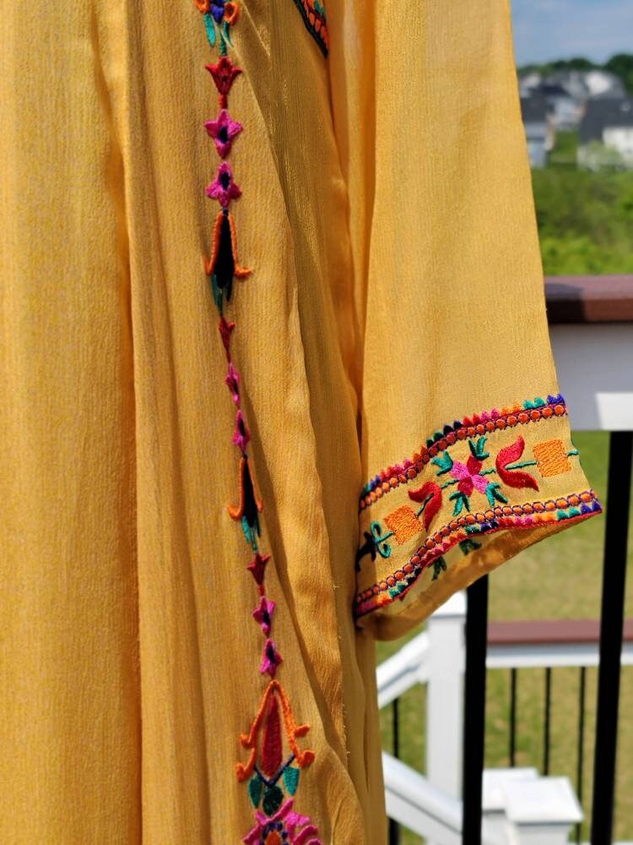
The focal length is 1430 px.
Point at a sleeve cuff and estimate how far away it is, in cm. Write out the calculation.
Position in the image: (465, 509)
Edge pixels: (354, 600), (568, 426)
Apparent size = sqrt((568 - 354)**2 + (600 - 426)**2) = 276 px
Physical size ~ 19.0 cm
Depth = focal length * physical size / apparent size = 1430 * 19.0 / 276 = 98.4 cm
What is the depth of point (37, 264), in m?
0.93
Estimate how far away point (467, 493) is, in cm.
98.5
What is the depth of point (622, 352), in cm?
106.4
